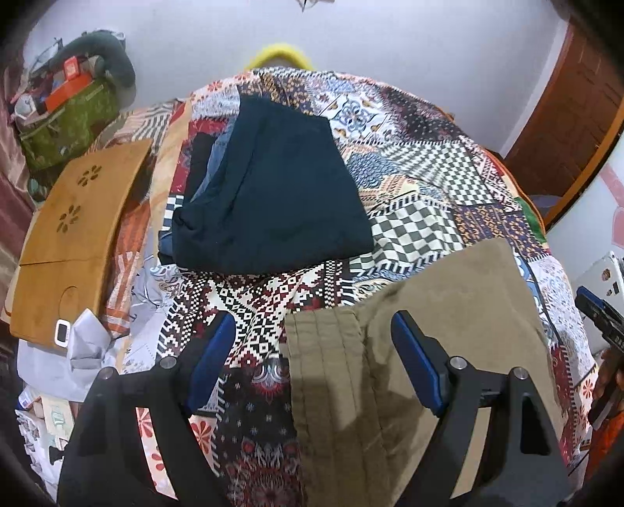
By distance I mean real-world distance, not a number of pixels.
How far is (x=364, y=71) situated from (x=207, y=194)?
4.494 ft

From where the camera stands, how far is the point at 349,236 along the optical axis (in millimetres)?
287

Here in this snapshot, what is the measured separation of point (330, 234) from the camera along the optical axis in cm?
29.0

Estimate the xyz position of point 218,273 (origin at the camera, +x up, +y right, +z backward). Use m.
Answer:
(-0.027, -0.117, -0.280)

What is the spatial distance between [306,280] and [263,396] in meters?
0.132

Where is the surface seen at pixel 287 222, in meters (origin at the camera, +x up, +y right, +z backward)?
(0.035, -0.031, -0.293)

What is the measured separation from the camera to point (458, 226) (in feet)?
1.045

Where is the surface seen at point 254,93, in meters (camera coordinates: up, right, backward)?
(0.364, -0.134, -0.453)

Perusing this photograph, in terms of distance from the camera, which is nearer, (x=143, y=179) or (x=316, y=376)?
(x=316, y=376)

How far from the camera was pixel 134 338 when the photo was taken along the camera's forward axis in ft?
0.687

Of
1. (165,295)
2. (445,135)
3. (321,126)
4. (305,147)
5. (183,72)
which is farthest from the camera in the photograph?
(183,72)

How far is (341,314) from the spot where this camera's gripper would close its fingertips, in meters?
0.048

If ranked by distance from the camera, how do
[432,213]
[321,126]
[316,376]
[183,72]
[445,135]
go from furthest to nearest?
[183,72] > [445,135] > [321,126] > [432,213] > [316,376]

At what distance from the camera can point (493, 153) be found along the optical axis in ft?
5.640

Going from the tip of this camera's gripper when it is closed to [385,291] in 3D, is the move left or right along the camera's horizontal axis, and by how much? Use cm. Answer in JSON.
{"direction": "right", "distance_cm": 6.1}

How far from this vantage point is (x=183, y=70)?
885 millimetres

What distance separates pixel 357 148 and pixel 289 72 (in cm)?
32.7

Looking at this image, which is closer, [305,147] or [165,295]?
[165,295]

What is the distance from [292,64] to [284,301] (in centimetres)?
131.5

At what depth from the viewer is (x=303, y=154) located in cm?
35.9

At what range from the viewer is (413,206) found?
300 millimetres

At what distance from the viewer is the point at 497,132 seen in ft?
4.976

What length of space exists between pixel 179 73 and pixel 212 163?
117.9cm

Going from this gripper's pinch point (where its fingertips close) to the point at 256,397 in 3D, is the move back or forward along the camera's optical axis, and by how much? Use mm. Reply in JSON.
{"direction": "forward", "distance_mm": 38}

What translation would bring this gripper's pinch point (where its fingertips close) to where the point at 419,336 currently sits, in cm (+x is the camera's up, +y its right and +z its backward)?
(0.0, 4.4, 4.4)

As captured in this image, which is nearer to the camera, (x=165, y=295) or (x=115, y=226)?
(x=165, y=295)

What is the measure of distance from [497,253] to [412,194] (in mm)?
160
